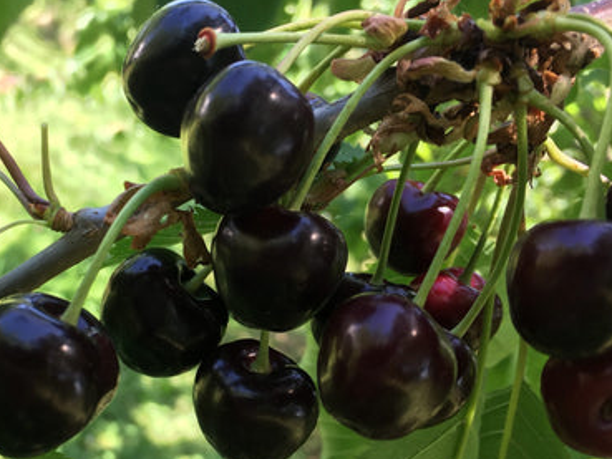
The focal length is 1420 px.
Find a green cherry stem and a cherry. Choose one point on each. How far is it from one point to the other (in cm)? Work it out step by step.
Green cherry stem: pixel (470, 181), depth: about 21.3 cm
Cherry: pixel (34, 375), depth: about 21.1 cm
Gap in the image plane: about 7.1 cm
Depth gap = 21.3 - 21.1 = 0.2 cm
Straight-line distance = sqrt(gap in the image plane^2 + depth gap^2) = sqrt(7.1^2 + 0.2^2) = 7.1 cm
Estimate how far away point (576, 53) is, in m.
0.230
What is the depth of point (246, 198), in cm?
20.9
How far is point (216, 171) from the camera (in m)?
0.208
